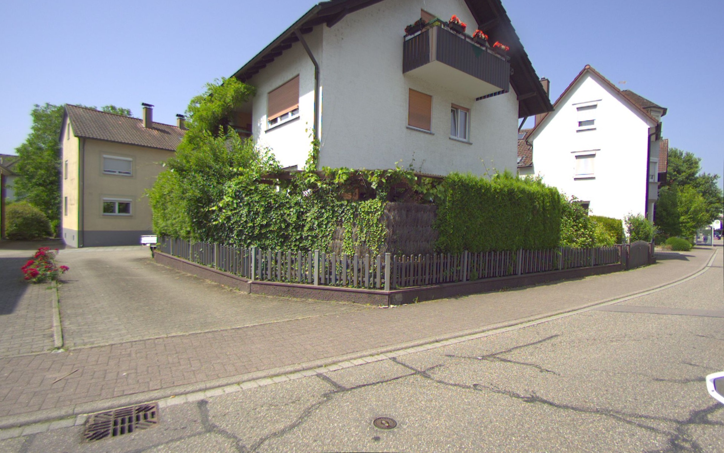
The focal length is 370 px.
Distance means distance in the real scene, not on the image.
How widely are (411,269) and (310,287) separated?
2.09 m

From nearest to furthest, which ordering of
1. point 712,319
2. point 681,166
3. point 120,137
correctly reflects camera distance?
point 712,319, point 120,137, point 681,166

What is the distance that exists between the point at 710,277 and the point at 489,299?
31.6 ft

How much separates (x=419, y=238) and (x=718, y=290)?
8050mm

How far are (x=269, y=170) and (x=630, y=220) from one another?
17579 mm

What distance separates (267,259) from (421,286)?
3216 mm

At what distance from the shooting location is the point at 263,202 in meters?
8.10

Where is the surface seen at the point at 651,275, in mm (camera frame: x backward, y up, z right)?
(-12106, -1439, 9348)

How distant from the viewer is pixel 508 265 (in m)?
9.37

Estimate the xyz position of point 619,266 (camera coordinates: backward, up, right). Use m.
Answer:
(-14.27, -1.36, 9.79)

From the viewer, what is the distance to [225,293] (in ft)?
24.8

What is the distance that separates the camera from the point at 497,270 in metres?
9.33

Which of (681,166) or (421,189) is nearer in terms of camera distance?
(421,189)

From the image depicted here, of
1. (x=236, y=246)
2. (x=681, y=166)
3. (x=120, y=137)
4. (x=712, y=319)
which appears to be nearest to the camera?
(x=712, y=319)

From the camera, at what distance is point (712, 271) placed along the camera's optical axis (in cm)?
1332

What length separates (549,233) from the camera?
34.7 feet

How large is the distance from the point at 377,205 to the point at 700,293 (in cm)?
828

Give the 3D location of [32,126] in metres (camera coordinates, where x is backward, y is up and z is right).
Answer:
(-33.27, 8.86, -29.80)

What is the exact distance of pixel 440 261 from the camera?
7963 millimetres

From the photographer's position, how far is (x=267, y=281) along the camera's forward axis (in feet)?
24.8

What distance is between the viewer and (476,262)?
28.5 feet

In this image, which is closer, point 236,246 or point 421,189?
point 421,189

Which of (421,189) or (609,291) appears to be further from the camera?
(609,291)
